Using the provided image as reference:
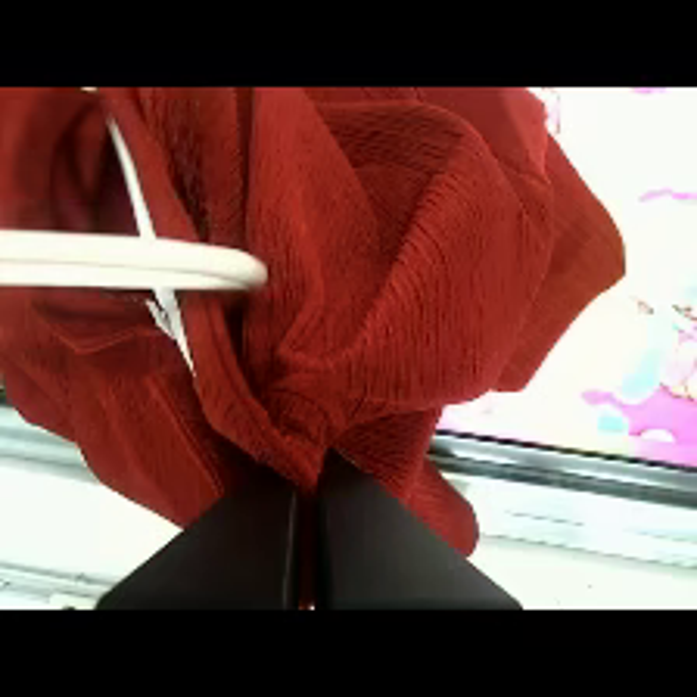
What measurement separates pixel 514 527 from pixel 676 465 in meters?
0.10

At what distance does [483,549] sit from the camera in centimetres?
45.8

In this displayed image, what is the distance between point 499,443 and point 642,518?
0.315 ft

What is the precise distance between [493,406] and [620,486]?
0.09 m

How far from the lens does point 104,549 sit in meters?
0.52

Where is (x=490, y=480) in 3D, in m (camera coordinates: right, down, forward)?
(0.117, 0.058, 0.444)

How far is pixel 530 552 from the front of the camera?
45.2 centimetres

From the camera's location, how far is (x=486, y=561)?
460 mm

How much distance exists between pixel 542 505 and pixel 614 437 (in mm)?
60

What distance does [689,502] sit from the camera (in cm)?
42.4

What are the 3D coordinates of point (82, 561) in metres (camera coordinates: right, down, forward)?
(-0.161, 0.128, 0.522)

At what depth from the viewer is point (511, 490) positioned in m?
0.44

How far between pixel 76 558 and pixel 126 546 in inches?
1.66

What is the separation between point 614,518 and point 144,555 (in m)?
0.32

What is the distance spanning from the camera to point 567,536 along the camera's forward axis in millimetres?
444

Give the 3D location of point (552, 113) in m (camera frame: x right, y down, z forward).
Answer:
(0.132, -0.145, 0.378)

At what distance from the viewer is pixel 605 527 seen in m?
0.44

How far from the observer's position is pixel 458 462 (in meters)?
0.45
